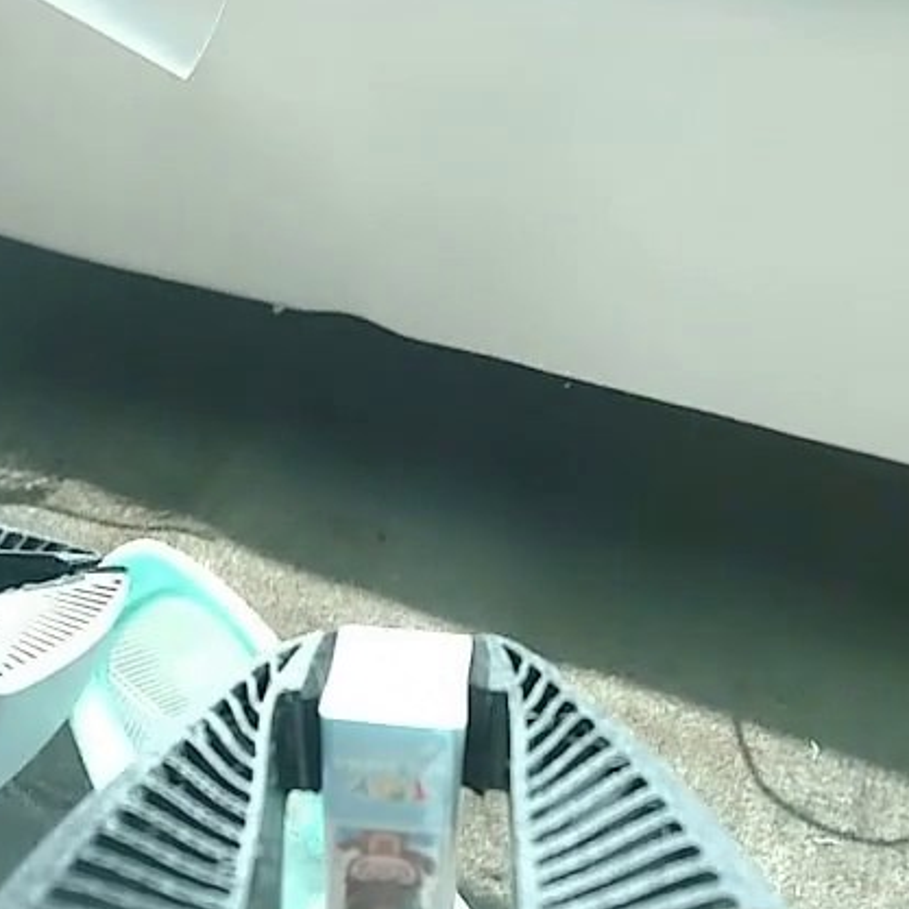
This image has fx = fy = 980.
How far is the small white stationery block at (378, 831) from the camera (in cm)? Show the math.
True size: about 1.6 cm
Edge pixels: (323, 827), (453, 837)
Size in the image = sqrt((453 - 323)^2 + (837 - 827)^2) = 130 px
Depth = focal length * true size / size in the image = 980 * 1.6 / 130 = 12.1 cm
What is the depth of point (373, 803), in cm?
12.1
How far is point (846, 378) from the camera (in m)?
0.468
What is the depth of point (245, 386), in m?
0.543
